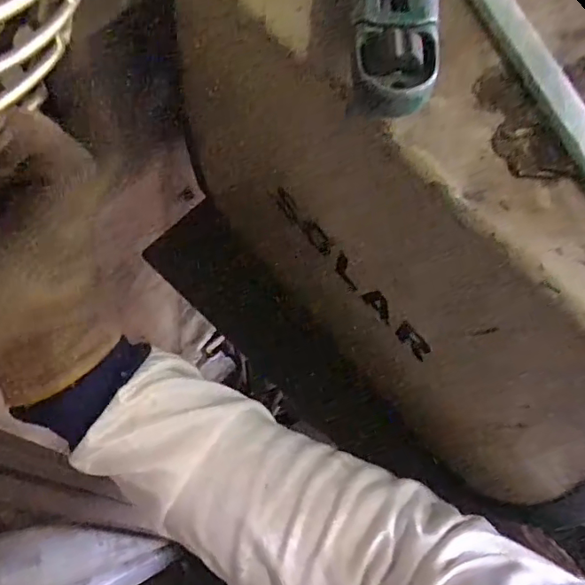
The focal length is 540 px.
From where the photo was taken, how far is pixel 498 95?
0.218 metres

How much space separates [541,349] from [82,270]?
0.211m

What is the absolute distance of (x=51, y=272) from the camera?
0.242 m

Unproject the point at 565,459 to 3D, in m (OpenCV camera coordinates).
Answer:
(0.120, 0.074, 0.240)

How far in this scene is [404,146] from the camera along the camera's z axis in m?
0.210

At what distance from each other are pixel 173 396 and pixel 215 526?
71 mm

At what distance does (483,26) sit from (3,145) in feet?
0.635

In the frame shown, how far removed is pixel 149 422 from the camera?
26.9cm

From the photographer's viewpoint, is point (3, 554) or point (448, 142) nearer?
point (448, 142)

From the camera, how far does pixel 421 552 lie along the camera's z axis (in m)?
0.257

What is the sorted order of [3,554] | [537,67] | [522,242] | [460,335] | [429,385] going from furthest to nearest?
[3,554] > [429,385] > [460,335] > [537,67] > [522,242]

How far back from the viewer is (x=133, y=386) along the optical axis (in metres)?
0.269

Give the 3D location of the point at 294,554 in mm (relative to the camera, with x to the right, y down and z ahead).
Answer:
(1, 134, 266)

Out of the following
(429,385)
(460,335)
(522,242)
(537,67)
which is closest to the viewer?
(522,242)

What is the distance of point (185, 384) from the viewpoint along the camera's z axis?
290 millimetres

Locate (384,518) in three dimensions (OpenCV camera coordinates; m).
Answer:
(0.047, 0.116, 0.271)

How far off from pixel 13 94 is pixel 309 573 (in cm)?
25.5

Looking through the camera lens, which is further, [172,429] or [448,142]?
[172,429]

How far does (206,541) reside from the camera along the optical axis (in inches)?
10.92

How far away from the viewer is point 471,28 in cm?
23.0

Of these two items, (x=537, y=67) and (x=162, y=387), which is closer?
(x=537, y=67)

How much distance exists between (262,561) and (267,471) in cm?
4.6

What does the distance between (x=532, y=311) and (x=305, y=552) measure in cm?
16.2
